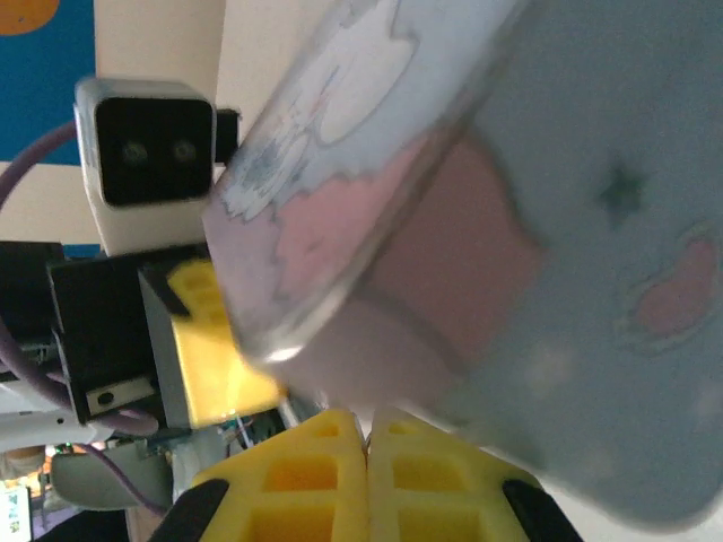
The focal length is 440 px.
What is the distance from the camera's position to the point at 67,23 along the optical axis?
49.9cm

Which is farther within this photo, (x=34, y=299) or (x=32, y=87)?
(x=32, y=87)

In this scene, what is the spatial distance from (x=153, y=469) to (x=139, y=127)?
1.076 metres

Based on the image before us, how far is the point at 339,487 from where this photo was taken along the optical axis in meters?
0.063

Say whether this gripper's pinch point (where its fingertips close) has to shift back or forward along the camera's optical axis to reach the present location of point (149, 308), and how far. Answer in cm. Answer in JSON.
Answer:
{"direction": "forward", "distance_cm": 5.7}

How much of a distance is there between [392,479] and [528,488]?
19 millimetres

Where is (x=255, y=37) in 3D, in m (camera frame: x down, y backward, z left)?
(-0.233, -0.441, 0.102)

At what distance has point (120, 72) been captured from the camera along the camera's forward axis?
0.550 meters

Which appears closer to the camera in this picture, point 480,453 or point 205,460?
point 480,453

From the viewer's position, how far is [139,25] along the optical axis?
53.2cm

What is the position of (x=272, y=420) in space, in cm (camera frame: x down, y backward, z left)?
(15.5, -45.1, 8.7)

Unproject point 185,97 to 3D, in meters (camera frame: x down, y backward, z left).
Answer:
(-0.060, -0.154, 0.060)

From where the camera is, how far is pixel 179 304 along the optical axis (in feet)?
0.453

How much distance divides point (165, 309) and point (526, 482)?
11.2 centimetres

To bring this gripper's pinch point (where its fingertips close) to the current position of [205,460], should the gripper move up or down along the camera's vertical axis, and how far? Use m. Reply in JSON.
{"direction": "down", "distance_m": 0.276}

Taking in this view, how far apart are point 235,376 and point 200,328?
0.058 ft

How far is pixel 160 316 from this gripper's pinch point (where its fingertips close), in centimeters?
8.3

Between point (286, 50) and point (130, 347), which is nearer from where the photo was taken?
point (130, 347)

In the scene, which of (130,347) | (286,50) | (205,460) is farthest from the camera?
(205,460)

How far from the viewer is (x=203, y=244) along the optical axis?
0.604 ft

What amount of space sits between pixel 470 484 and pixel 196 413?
9.8 cm

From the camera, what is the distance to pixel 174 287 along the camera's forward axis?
0.479 ft

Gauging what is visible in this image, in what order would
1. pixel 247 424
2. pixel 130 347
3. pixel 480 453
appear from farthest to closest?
pixel 247 424 → pixel 130 347 → pixel 480 453

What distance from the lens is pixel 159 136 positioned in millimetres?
155

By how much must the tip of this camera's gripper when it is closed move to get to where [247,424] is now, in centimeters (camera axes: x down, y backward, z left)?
(13.9, -40.1, 12.5)

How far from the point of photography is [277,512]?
6.0 centimetres

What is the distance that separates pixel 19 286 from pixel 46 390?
6.9cm
